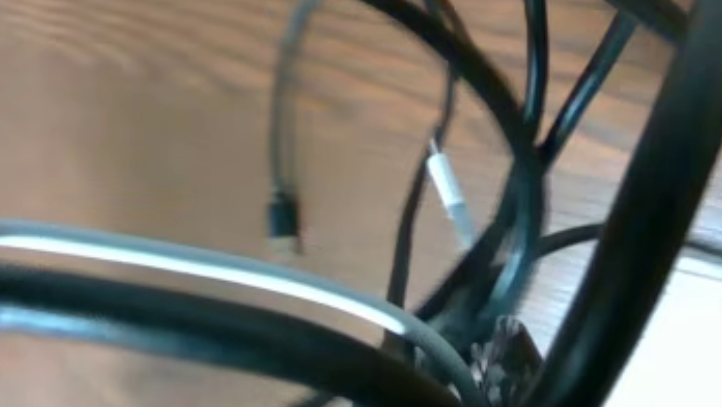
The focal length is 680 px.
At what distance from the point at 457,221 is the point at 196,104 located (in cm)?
19.0

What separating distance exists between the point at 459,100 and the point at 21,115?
0.423 metres

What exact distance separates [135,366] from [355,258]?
23.8 cm

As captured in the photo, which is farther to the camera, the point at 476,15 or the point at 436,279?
the point at 436,279

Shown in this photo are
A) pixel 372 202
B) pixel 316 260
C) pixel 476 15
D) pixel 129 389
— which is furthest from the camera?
pixel 129 389

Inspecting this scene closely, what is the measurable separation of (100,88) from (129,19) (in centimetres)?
6.0

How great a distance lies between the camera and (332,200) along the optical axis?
33.7cm

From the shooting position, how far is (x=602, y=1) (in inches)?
8.97

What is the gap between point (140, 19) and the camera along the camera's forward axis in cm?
43.1

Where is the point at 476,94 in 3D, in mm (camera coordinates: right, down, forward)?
(45, -43, 258)

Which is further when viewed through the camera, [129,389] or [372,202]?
[129,389]

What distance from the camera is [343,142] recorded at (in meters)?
0.326

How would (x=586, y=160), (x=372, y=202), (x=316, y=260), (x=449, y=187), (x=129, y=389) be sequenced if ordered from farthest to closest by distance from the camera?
(x=129, y=389)
(x=316, y=260)
(x=372, y=202)
(x=449, y=187)
(x=586, y=160)

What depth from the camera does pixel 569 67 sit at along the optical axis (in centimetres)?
24.0

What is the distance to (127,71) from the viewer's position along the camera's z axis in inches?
17.68

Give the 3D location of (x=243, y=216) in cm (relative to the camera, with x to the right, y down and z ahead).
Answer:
(-6.3, 0.7, 38.7)

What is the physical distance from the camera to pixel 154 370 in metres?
0.479

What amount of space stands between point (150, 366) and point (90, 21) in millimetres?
236

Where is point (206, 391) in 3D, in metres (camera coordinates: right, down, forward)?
(-0.093, 0.114, 0.439)

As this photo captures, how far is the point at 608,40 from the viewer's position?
0.741 feet

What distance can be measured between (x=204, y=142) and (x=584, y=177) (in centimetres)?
23.7

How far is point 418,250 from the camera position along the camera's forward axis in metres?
0.304

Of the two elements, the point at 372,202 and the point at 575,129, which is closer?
the point at 575,129
